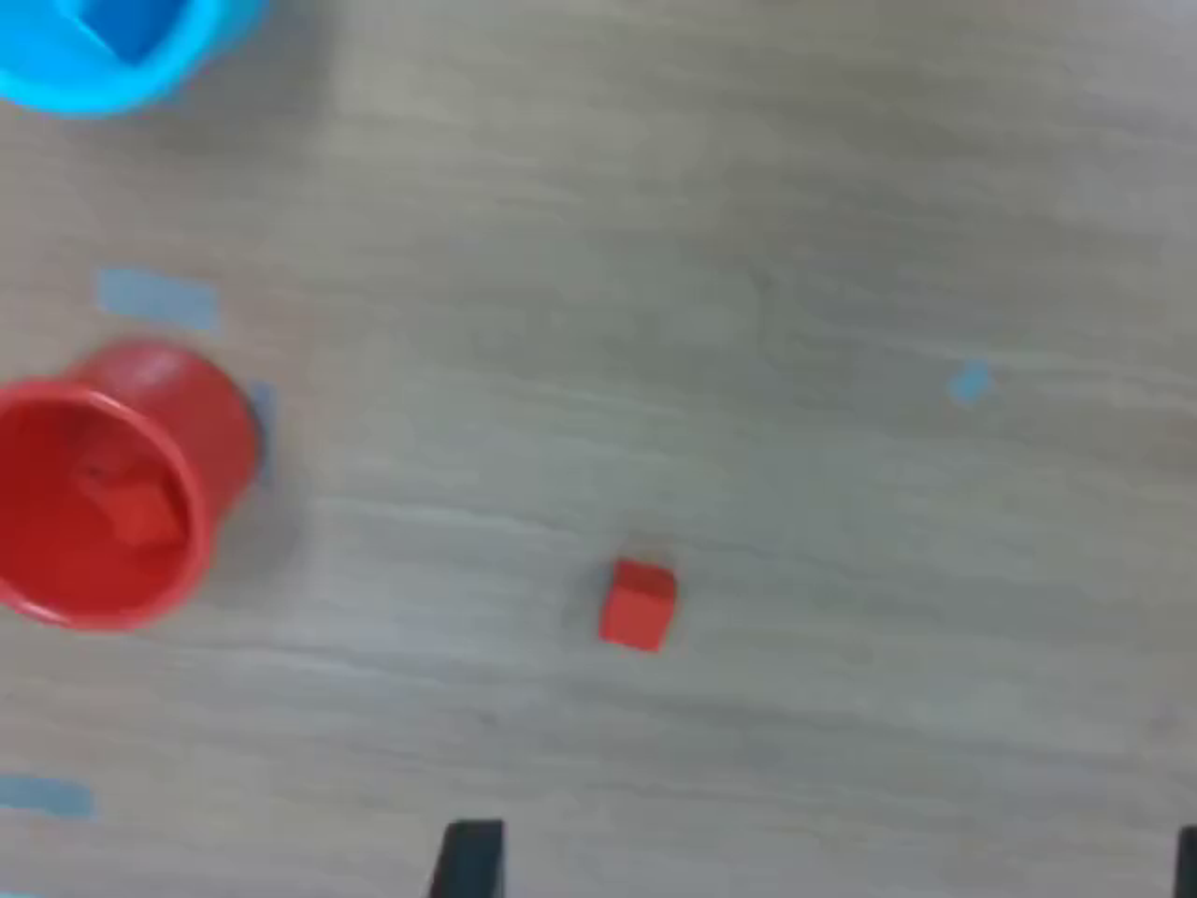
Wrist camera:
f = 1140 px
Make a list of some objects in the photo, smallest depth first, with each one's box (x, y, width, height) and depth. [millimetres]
1. blue cup: [0, 0, 267, 118], 359 mm
2. blue tape piece: [948, 361, 45, 45], 428 mm
3. red cube: [84, 473, 103, 77], 430 mm
4. blue tape piece: [97, 269, 122, 62], 432 mm
5. red cube: [600, 558, 77, 95], 446 mm
6. blue tape piece: [247, 382, 30, 104], 447 mm
7. red cup: [0, 340, 260, 290], 454 mm
8. blue tape piece: [0, 775, 94, 44], 533 mm

